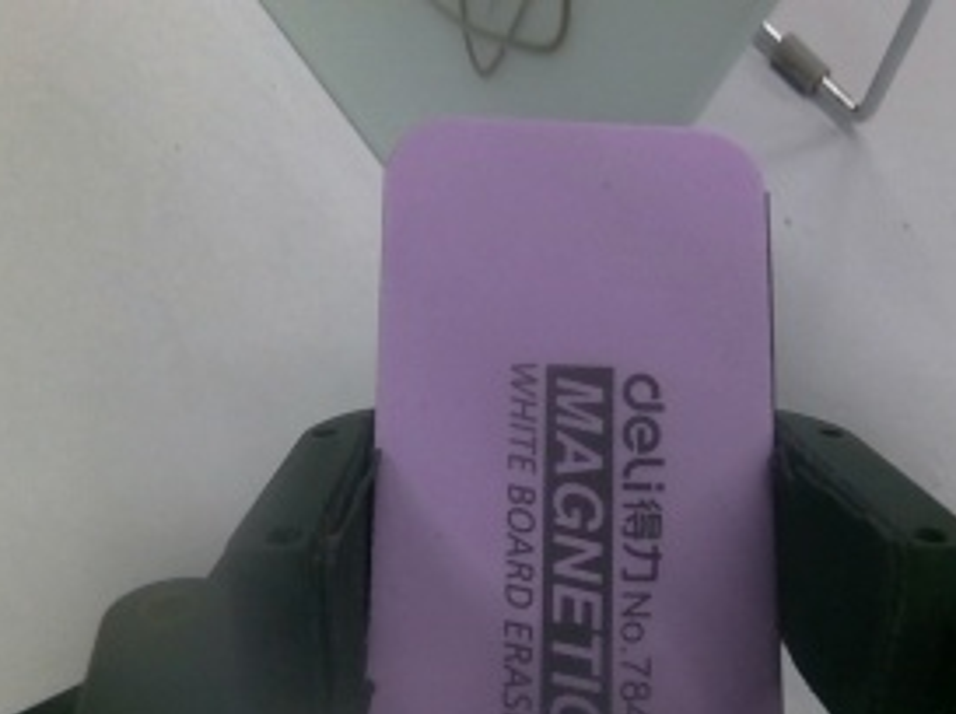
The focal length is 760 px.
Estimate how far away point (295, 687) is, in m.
0.068
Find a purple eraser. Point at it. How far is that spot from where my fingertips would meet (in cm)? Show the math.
Where the fingertips would meet: at (559, 463), depth ≈ 11.2 cm
Purple eraser: at (576, 659), depth ≈ 7.8 cm
Forward = object depth - fingertip depth = 7.8 - 11.2 = -3.4 cm
Right of the fingertips ≈ -0.1 cm
Down from the fingertips ≈ 1.8 cm
Straight-line distance = sqrt(forward^2 + right^2 + down^2) = sqrt((-3.4)^2 + (-0.1)^2 + 1.8^2) = 3.8 cm
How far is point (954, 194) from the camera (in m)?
0.226
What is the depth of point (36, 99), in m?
0.207
